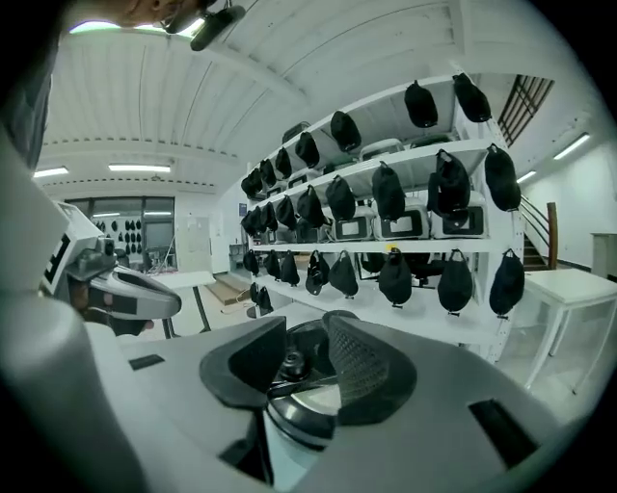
Query: For my depth test, please say which of pixel 204,293 and pixel 291,233 is the farther object.
Result: Pixel 204,293
Query: Give the range difference of pixel 378,271 relative to pixel 349,128.
Result: 134 centimetres
Query: i need the depth for pixel 307,280
Result: 96 centimetres
Query: Distance from pixel 307,280 to pixel 349,128?
Result: 96 centimetres
Query: Which has the lower depth value, pixel 249,240 or pixel 417,318?
Result: Pixel 417,318
Query: What is the Euclidean distance between pixel 204,293 and pixel 249,240?
Result: 231 centimetres
Query: distance from pixel 291,233 to pixel 378,271?
Result: 141 centimetres
